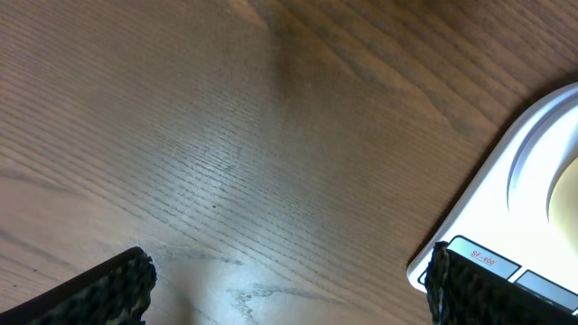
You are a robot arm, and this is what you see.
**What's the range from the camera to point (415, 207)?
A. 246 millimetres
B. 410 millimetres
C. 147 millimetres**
A.

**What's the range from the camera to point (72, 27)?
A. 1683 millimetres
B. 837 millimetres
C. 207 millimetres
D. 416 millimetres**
C.

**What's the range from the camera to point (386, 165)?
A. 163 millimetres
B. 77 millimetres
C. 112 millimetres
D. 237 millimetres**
D.

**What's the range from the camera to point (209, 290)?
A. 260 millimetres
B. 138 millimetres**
A.

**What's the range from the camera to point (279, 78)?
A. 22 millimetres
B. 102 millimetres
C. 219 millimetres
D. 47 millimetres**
C.

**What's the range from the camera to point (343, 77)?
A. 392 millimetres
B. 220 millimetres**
B.

